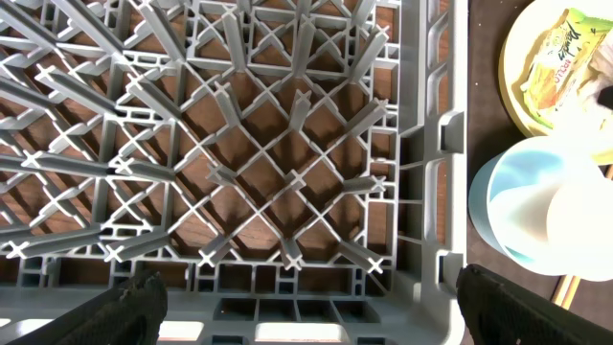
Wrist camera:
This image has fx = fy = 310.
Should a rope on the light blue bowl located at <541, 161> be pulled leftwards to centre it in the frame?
yes
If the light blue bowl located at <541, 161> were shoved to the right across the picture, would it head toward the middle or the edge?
the edge
